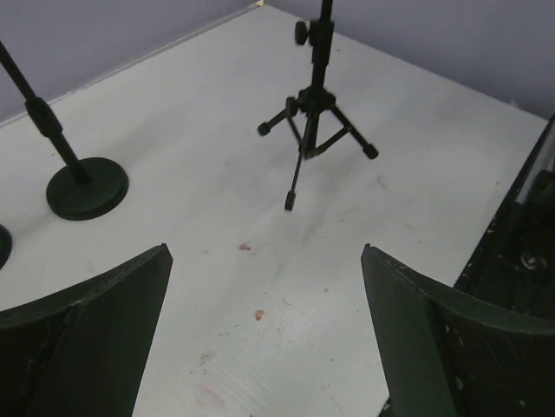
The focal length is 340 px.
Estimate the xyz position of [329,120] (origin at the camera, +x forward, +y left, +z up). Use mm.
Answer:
(603, -89, 164)

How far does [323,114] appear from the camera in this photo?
612mm

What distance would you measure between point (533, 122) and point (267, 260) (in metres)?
0.561

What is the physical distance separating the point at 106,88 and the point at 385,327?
699mm

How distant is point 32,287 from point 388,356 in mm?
441

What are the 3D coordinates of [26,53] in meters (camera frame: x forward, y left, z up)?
(0.560, 0.422, 0.265)

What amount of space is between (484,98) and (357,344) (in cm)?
55.9

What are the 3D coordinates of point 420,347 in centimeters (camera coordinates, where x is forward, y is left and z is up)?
(8.9, -3.7, -3.5)

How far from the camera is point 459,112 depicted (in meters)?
0.627

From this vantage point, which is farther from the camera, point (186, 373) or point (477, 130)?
point (477, 130)

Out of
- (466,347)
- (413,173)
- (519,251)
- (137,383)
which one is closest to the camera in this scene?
(466,347)

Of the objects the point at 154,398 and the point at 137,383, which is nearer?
the point at 137,383

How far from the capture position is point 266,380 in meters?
0.350

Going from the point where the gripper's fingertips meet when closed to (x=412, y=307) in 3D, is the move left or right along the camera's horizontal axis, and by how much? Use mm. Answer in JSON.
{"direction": "right", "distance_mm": 43}

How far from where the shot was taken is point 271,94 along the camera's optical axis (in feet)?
2.114

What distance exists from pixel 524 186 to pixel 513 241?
0.122 meters

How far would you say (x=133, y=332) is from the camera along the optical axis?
0.372ft

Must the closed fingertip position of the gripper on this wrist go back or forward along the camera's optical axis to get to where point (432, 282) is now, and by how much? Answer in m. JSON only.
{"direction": "back", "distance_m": 0.048}

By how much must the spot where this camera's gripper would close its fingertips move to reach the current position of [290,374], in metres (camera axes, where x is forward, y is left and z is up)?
(0.205, -0.018, -0.151)

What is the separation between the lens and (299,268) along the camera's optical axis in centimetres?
42.8

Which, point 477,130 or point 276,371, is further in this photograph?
point 477,130

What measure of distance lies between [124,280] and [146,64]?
708 mm

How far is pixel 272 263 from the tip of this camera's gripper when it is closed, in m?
0.285

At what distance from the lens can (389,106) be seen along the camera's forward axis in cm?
63.2

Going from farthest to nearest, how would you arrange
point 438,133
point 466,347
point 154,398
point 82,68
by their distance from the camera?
point 82,68, point 438,133, point 154,398, point 466,347

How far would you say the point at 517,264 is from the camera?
0.435 m

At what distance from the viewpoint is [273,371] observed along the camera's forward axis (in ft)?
1.167
